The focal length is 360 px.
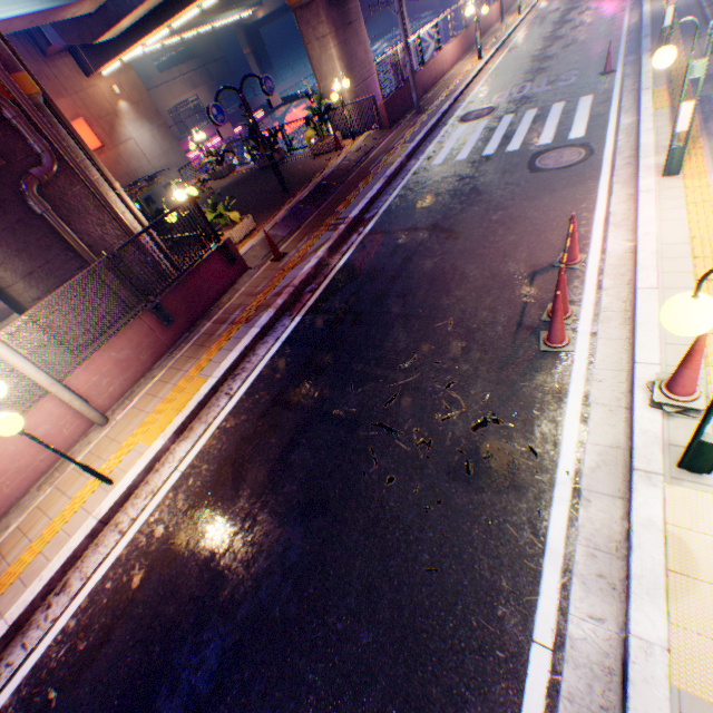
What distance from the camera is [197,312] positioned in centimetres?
850

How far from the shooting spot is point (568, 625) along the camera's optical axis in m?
2.95

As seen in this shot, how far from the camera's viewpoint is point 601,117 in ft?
31.1

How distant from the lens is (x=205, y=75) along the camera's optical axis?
5325 centimetres

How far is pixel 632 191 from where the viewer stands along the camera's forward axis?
6746 millimetres

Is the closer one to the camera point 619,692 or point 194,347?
point 619,692

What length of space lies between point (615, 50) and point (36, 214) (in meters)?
18.7

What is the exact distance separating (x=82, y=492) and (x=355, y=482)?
15.1 feet

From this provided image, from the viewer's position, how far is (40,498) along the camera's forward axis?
6.02 metres

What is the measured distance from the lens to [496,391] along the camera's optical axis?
4.73 m

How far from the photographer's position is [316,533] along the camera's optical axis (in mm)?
4219

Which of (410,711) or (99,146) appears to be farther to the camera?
(99,146)

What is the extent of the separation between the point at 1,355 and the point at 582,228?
32.6 ft

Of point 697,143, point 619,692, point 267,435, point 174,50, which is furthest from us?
point 174,50

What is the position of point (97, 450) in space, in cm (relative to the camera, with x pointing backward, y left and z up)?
(-641, 466, -169)

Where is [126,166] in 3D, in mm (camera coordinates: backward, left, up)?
(-23469, 15145, 12504)

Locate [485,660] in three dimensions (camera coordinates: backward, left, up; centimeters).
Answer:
(-298, -108, -254)

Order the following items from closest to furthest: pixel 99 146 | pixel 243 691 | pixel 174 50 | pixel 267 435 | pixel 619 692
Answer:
1. pixel 619 692
2. pixel 243 691
3. pixel 267 435
4. pixel 99 146
5. pixel 174 50

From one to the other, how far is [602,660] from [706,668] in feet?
2.05

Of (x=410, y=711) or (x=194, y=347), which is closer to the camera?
(x=410, y=711)

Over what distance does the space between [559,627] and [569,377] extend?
2.72 meters

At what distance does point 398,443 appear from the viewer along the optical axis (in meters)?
4.68

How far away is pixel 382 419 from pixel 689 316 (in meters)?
3.50
